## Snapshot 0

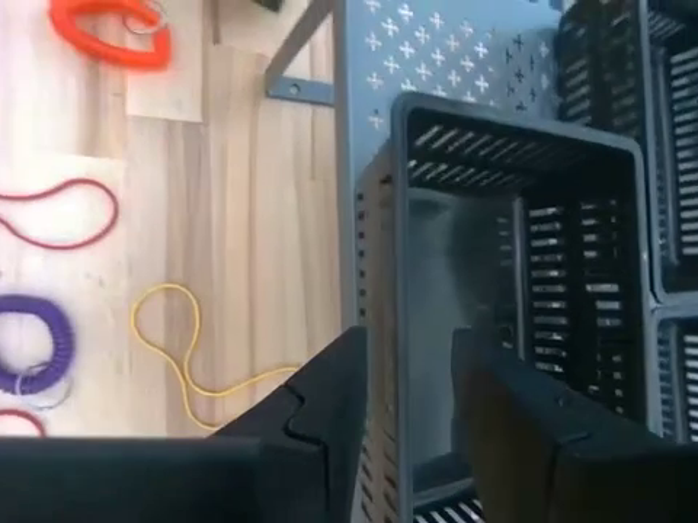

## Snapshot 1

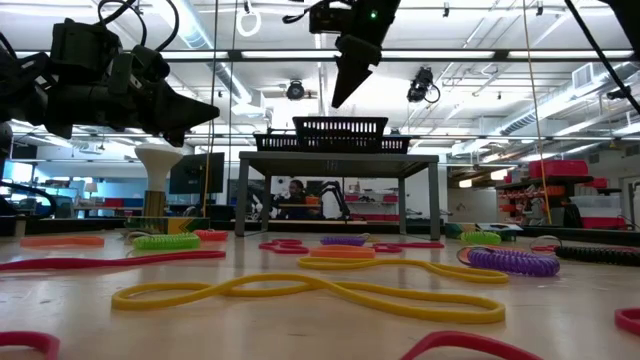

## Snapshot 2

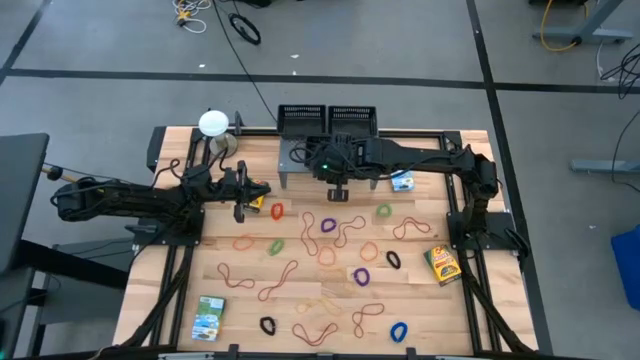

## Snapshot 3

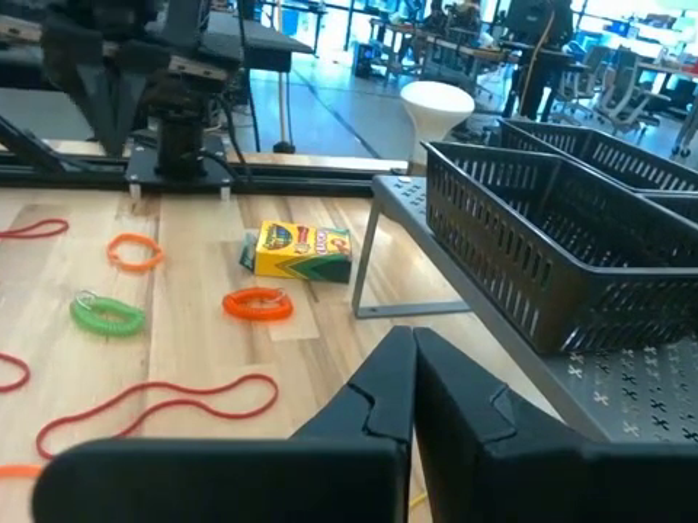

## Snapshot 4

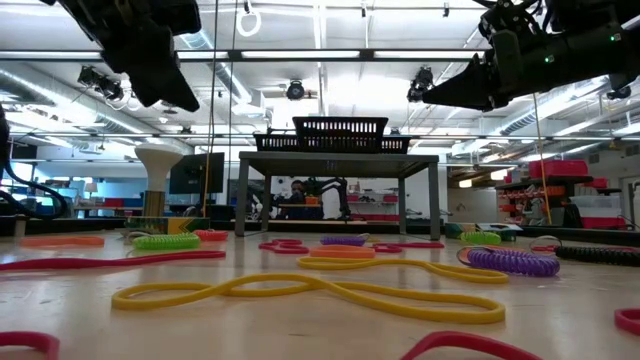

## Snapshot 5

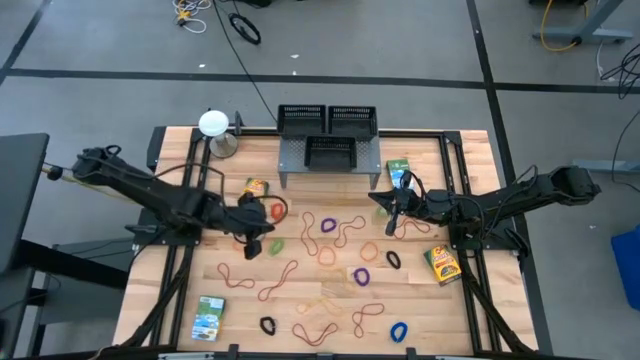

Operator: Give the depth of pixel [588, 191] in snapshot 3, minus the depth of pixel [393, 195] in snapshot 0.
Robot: 0.162 m.
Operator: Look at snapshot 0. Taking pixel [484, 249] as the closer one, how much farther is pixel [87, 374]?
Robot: 0.054 m.
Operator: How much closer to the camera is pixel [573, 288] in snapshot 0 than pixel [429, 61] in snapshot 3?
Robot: 4.199 m.
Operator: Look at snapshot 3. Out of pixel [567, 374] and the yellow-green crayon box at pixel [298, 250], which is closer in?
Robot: Pixel [567, 374].
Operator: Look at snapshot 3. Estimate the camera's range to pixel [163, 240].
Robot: 0.514 m.
